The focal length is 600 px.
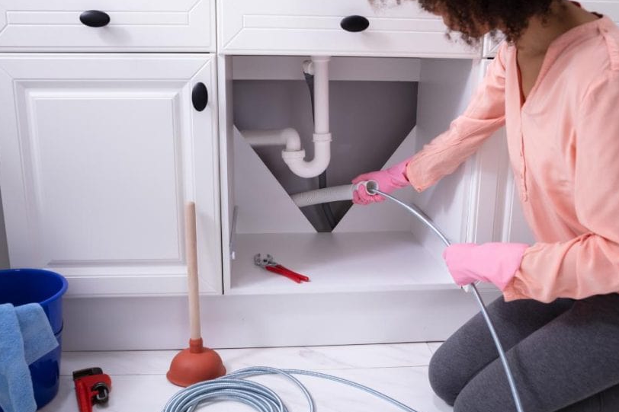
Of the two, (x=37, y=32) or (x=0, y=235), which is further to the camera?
(x=0, y=235)

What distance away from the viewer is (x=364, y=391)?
1315 millimetres

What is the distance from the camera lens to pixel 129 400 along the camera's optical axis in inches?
50.6

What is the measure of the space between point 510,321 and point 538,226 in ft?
0.82

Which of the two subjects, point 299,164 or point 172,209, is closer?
point 172,209

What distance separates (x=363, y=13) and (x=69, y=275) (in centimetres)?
87

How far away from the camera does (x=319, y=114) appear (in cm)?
154

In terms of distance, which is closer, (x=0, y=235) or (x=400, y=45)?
(x=400, y=45)

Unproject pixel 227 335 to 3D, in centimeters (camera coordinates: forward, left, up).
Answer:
(149, 20, -32)

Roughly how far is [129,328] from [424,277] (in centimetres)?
73

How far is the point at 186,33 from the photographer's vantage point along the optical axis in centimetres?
125

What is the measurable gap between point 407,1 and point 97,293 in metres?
0.94

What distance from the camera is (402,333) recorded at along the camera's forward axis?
153 centimetres

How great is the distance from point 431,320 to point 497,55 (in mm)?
682

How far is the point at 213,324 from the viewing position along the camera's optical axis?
1475 mm

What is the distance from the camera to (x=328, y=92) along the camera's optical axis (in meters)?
1.72

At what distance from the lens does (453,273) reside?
1100mm

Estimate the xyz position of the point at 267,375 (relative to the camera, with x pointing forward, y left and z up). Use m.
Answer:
(1.38, 0.10, -0.39)

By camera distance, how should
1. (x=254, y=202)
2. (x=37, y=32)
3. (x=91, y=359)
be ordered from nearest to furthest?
(x=37, y=32), (x=91, y=359), (x=254, y=202)

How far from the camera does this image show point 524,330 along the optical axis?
4.01 ft

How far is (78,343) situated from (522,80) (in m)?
1.17

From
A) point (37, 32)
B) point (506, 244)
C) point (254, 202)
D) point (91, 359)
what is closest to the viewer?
point (506, 244)

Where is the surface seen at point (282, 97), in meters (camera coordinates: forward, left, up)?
(1.80, 0.08, 0.33)
